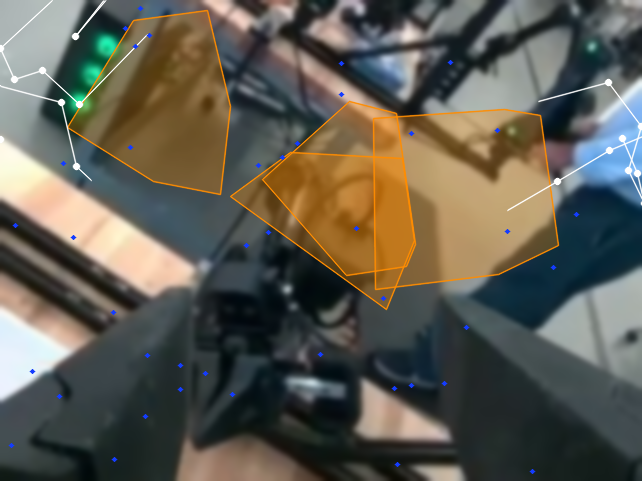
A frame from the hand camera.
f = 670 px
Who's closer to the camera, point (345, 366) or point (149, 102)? point (345, 366)
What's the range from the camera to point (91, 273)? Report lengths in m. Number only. 0.75
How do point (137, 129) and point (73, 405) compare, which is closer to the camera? point (73, 405)
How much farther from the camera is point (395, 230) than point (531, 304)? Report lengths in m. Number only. 1.07
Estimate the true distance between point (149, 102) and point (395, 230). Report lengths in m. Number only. 1.25
